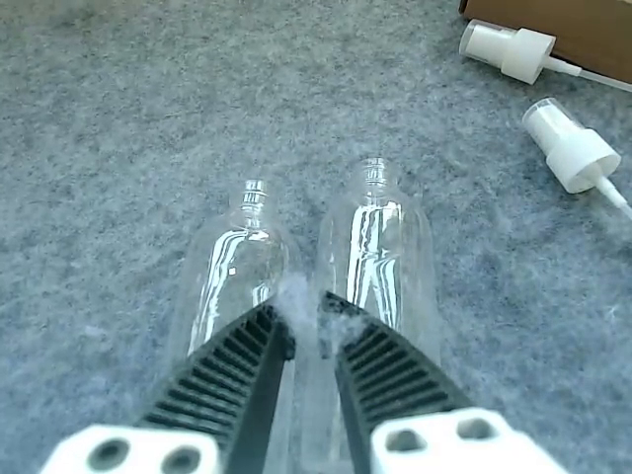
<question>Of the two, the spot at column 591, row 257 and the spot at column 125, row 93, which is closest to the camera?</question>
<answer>the spot at column 591, row 257</answer>
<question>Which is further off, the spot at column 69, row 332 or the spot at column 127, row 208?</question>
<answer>the spot at column 127, row 208</answer>
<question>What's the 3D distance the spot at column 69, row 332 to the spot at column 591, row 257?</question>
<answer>20.1 cm</answer>
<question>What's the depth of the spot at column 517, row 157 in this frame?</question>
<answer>20.0 cm</answer>
